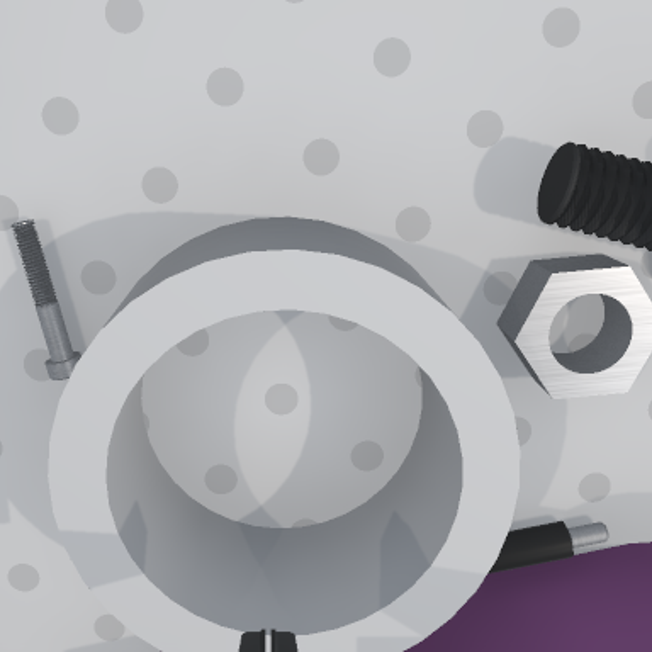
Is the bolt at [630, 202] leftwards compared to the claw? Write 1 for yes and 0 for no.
0
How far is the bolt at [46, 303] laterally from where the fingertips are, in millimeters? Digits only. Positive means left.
+56
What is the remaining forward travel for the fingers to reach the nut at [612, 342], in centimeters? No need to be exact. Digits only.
7
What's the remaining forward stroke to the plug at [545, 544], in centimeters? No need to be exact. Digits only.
7
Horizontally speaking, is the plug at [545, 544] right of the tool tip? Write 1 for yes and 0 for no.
1
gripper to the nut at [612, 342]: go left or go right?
right
